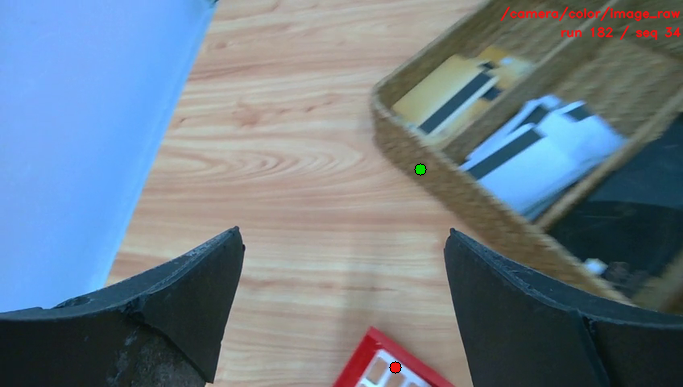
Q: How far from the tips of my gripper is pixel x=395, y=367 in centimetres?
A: around 15 cm
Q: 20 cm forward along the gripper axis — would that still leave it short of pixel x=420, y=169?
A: no
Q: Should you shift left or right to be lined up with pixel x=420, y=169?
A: right
